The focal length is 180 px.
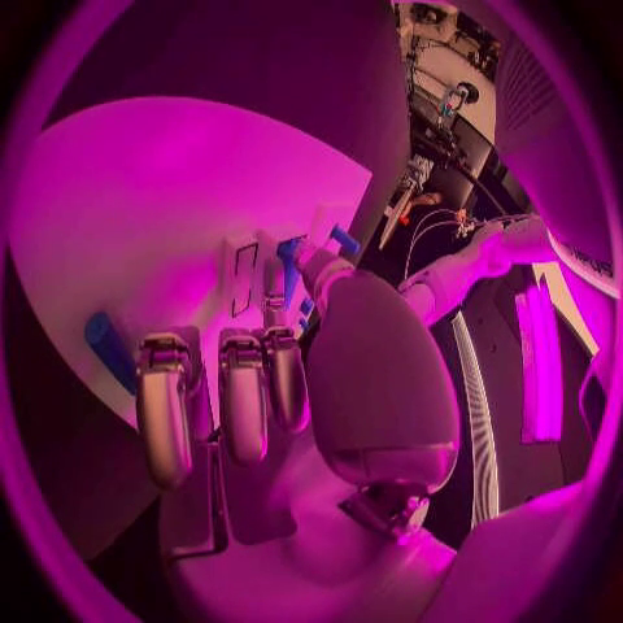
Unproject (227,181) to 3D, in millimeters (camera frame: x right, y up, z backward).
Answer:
(-46, 59, -83)

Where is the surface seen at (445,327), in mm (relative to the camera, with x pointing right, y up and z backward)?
(2154, -216, -2227)

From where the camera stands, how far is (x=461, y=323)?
2179 millimetres

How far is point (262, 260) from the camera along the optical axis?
0.426ft

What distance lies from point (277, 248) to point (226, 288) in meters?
0.047

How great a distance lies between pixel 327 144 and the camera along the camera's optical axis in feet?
0.433

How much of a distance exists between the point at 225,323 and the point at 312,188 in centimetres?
13.2

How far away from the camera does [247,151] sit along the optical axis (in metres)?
0.081

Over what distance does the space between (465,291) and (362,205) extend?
330mm

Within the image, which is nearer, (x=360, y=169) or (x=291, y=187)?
(x=291, y=187)

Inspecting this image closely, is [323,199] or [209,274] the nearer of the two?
[209,274]

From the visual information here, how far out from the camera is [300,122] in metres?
0.097

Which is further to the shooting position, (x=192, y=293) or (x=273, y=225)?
(x=273, y=225)

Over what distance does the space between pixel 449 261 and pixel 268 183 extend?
47.6 centimetres

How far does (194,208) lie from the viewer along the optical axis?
7.5cm

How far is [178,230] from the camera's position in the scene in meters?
0.074

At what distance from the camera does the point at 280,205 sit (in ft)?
0.434

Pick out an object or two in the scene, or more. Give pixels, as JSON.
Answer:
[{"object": "blue block", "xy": [110, 352]}]
